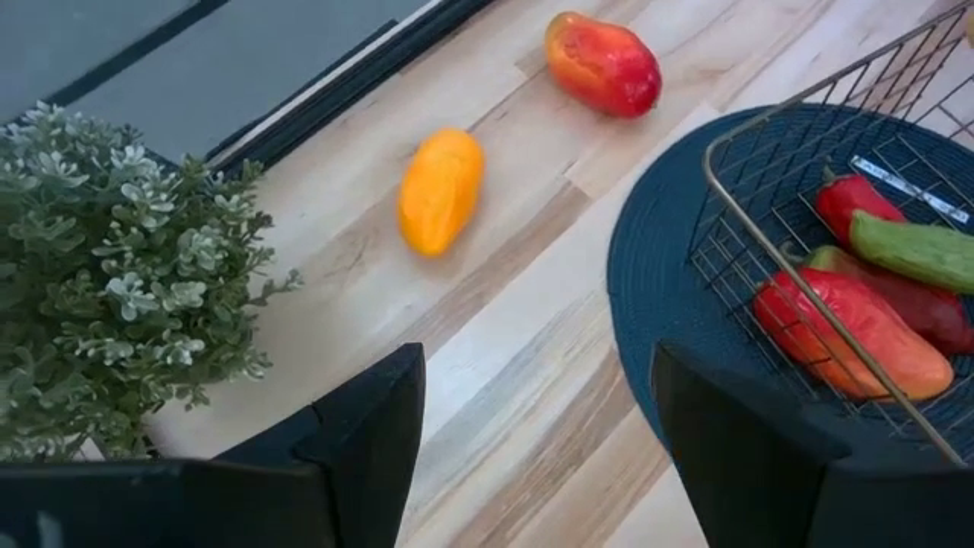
1. If the bushy potted plant is ranked as more distant from the camera than the orange pepper at [445, 174], is that ranking correct or wrong?
Wrong
2. Should someone behind the camera, looking the same way, grab the bushy potted plant with their left or right hand to avoid reaching across their body?
Left
3. For the orange pepper at [445, 174] to have a larger x coordinate than the bushy potted plant, which way must the x-axis increase across the image: right or left?
Right
4. If the camera focused exactly on the bushy potted plant, would the orange pepper at [445, 174] be blurred because it lies behind the focus or in front of the focus?
Behind the focus
